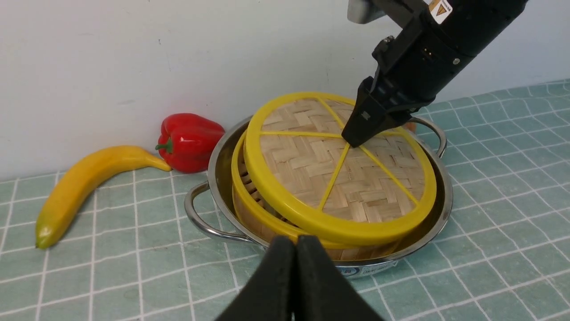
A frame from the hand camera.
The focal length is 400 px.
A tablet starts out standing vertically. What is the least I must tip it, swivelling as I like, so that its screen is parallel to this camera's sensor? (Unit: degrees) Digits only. 40
